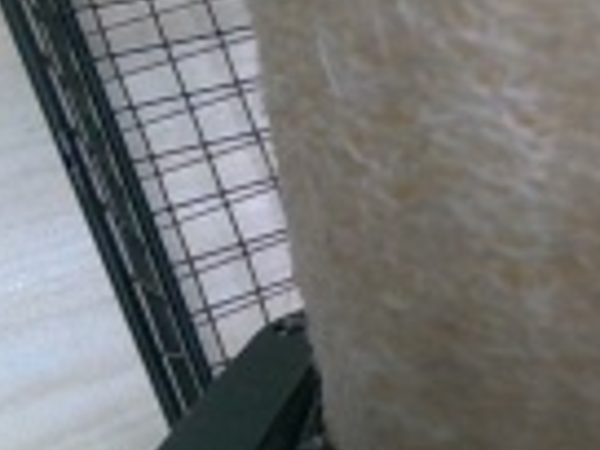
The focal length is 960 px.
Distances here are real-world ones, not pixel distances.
Determine the distance from pixel (187, 72) to pixel (94, 447).
93 mm.
Quick one: depth of pixel (187, 72)?
254 mm.
What's the depth of pixel (94, 447) in this frame?
237 mm.
Next, the distance between pixel (41, 253) and pixel (196, 178).
39 mm.
how far is it pixel (205, 213) to pixel (584, 196)
209 mm.
Can you tell how far pixel (584, 196) is from the camera?
42 mm.
How far away does pixel (236, 59) sit from the point where this was shot?
256 mm.
